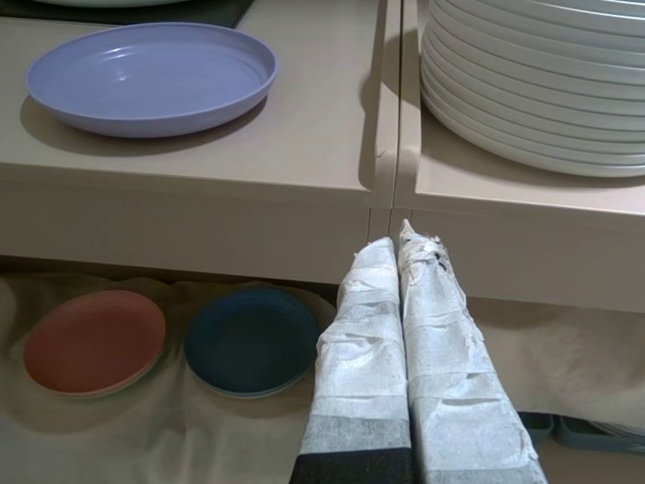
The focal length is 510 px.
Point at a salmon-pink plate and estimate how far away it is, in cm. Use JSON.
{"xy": [96, 341], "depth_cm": 74.0}
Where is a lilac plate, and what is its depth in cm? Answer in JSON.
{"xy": [162, 78], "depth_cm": 43.7}
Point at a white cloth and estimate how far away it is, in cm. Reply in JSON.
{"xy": [169, 454], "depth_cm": 66.9}
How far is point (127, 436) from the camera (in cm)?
66.0
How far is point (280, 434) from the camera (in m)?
0.666
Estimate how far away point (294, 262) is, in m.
0.397
